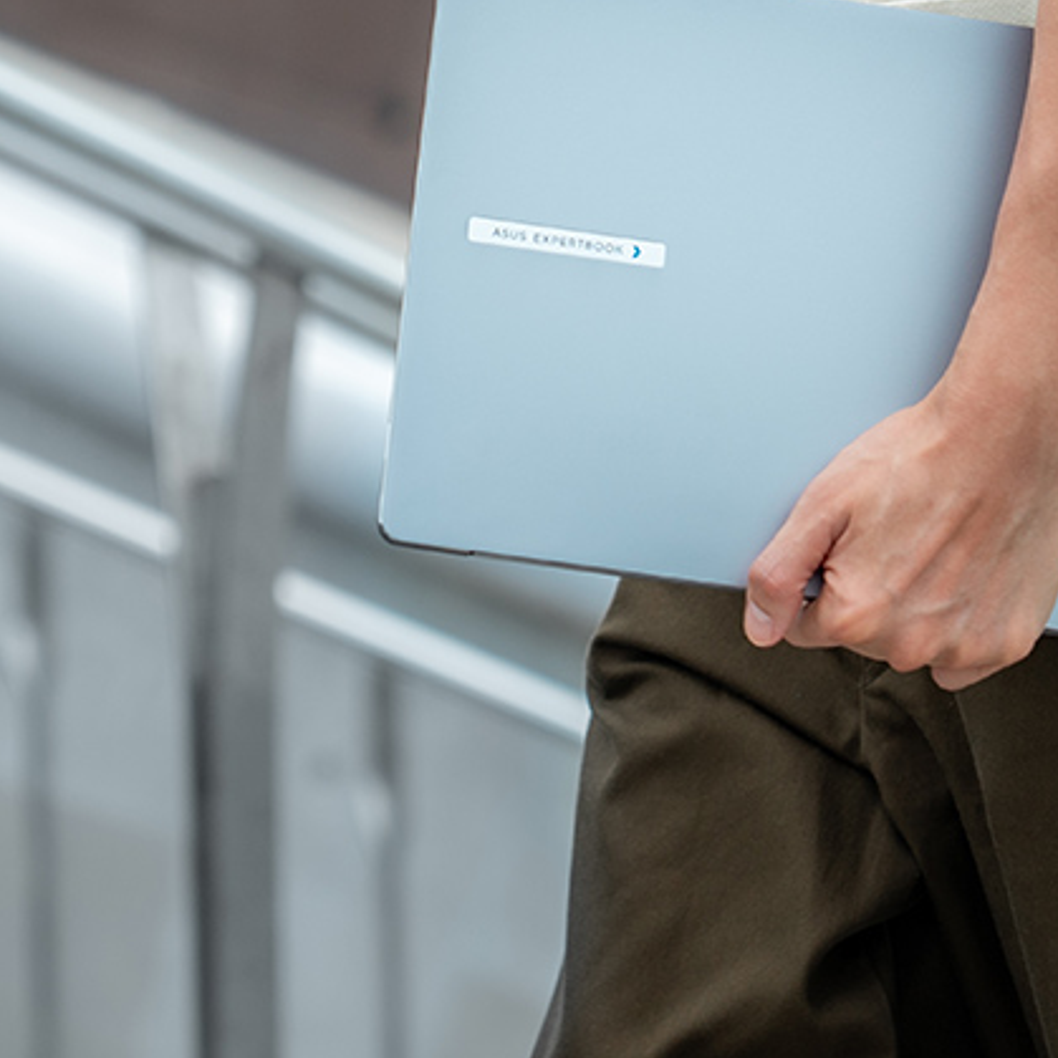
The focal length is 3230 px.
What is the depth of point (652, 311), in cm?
118.6
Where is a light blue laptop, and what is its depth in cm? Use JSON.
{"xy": [766, 281], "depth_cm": 119.5}
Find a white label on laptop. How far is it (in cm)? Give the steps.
Position in the image: (564, 241)
Edge pixels: (470, 228), (665, 256)
Size in the image = √((665 − 470)² + (256 − 228)²) = 197 px
Actual size ≈ 7.2 cm
Depth = focal length × actual size / size in the image = 3230 × 7.2 / 197 = 118.1 cm
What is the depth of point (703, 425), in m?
1.185
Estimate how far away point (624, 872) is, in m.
1.291
